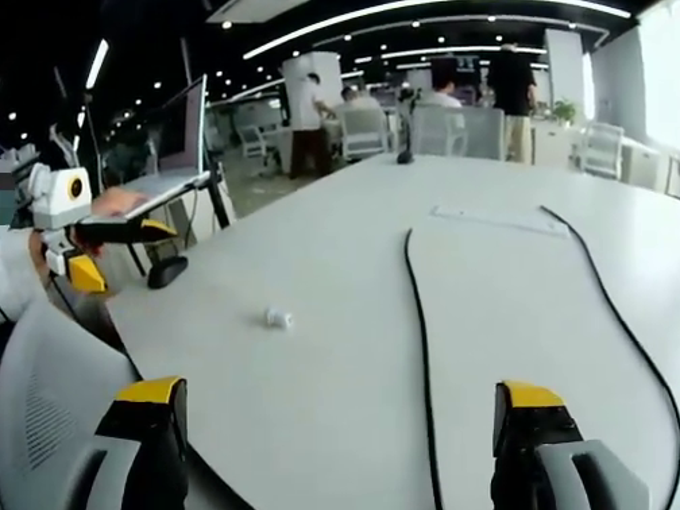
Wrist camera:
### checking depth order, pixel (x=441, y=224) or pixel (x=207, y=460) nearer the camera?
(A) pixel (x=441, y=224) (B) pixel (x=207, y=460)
B

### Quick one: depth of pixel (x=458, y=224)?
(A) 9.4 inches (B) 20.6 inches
B

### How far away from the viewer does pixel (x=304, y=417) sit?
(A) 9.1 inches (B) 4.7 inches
A

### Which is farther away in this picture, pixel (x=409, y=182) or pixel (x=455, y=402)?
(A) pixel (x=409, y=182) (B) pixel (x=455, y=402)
A

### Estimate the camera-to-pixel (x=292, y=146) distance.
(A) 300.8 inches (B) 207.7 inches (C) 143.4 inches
C

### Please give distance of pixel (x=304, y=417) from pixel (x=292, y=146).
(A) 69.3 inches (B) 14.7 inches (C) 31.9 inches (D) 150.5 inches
D

